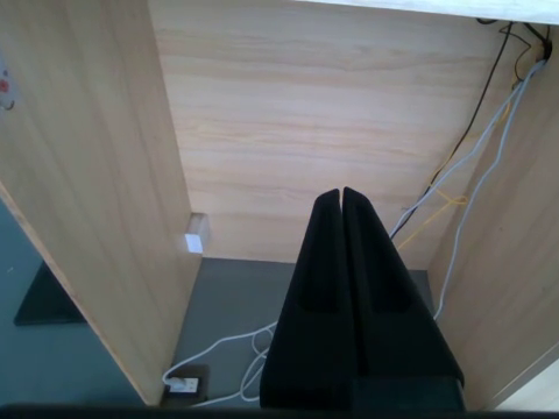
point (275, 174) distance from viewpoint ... 40.0 in
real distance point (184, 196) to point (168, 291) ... 9.7 in
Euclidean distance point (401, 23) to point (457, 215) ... 20.6 in
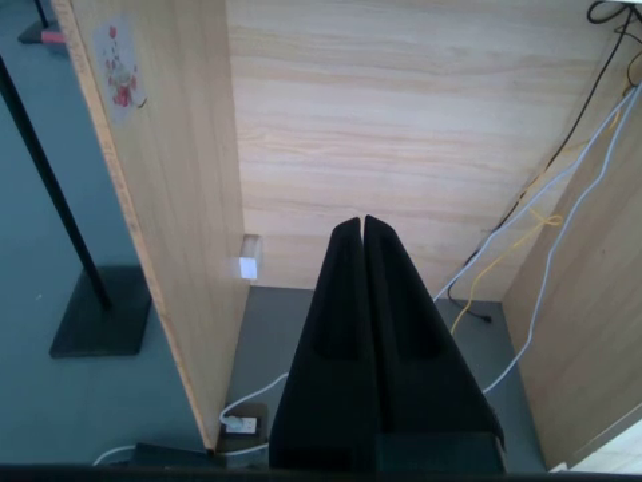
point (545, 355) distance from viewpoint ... 40.7 in
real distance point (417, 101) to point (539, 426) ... 30.9 in
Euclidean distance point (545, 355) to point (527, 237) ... 11.1 in
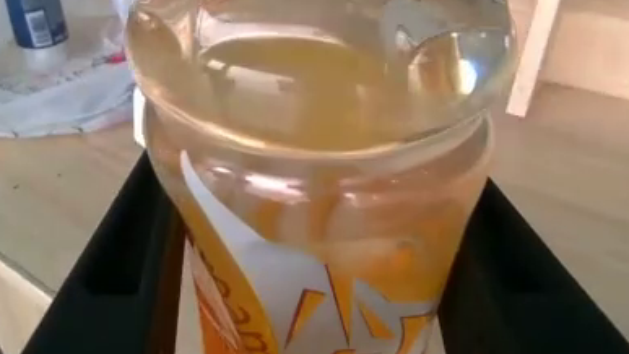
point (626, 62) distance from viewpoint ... 20.8 in
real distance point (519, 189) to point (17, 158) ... 16.3 in
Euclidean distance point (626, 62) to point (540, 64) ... 3.9 in
